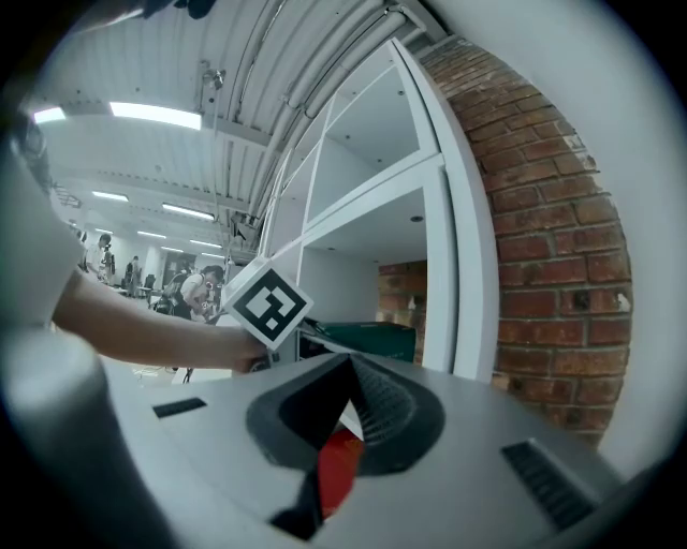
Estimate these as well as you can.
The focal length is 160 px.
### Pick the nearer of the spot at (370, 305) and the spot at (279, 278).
I'd say the spot at (279, 278).

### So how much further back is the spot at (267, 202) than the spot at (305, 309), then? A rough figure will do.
Depth difference is 216 centimeters.

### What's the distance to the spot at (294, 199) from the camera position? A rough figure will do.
It's 71 centimeters away.

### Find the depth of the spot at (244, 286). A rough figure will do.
About 13 centimeters.

